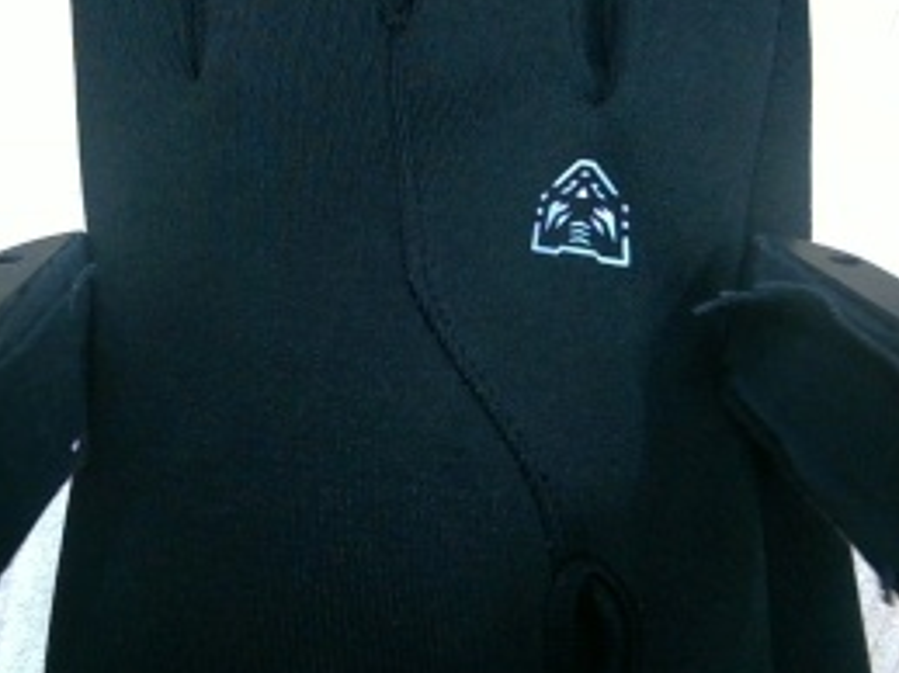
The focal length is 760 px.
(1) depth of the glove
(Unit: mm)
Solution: 97 millimetres
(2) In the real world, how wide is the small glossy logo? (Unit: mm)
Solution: 12 millimetres
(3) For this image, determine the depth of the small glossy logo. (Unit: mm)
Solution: 96 millimetres
